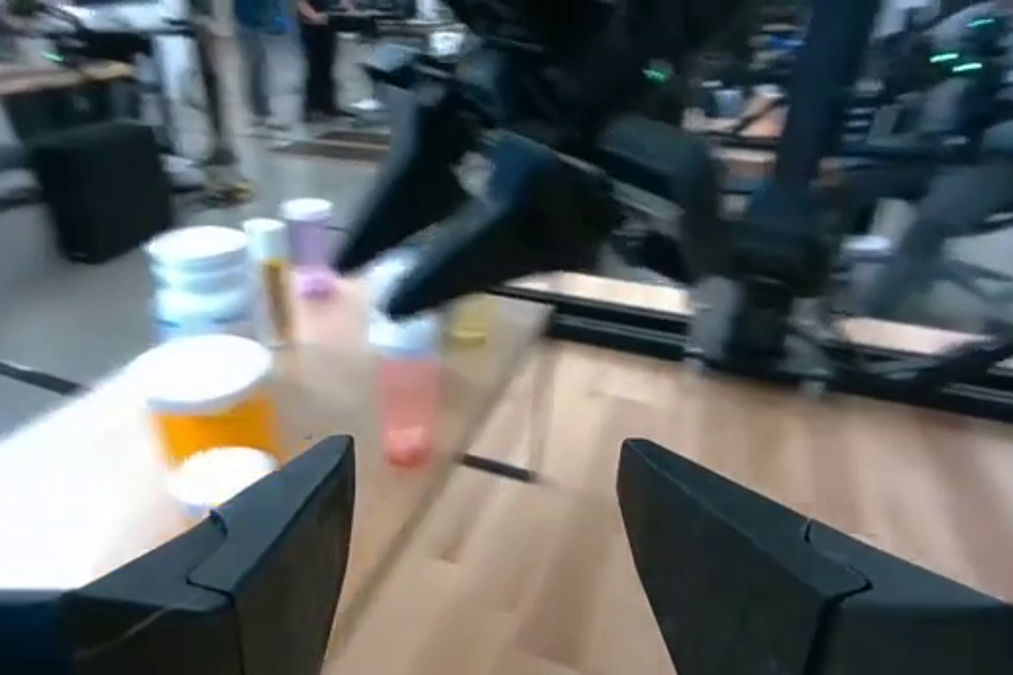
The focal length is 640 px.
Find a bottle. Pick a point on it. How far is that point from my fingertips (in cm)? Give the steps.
Where the fingertips would meet: pixel (500, 469), depth: about 11.0 cm
Bottle: pixel (199, 258), depth: about 27.9 cm
Forward = object depth - fingertip depth = 27.9 - 11.0 = 16.9 cm
Right of the fingertips: about -11.7 cm
Down from the fingertips: about -6.3 cm
Total distance = sqrt(forward^2 + right^2 + down^2) = sqrt(16.9^2 + (-11.7)^2 + (-6.3)^2) = 21.5 cm
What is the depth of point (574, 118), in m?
0.246
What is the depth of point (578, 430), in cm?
54.9
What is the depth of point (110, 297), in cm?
289.6
